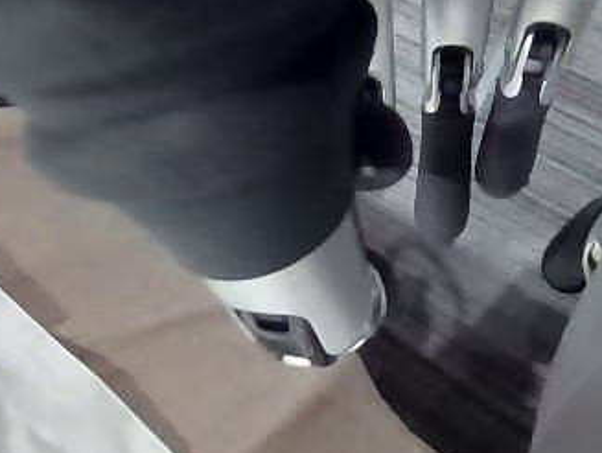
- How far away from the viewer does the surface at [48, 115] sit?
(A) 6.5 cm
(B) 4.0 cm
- (A) 6.5 cm
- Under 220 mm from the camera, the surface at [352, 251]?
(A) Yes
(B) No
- (A) Yes
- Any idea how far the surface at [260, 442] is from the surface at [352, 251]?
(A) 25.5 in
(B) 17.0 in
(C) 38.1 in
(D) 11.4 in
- (D) 11.4 in
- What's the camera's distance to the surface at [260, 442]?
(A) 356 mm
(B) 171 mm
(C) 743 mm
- (A) 356 mm
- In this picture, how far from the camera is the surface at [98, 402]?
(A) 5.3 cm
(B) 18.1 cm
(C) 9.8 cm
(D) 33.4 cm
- (D) 33.4 cm
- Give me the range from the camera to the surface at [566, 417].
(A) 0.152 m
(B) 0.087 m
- (A) 0.152 m
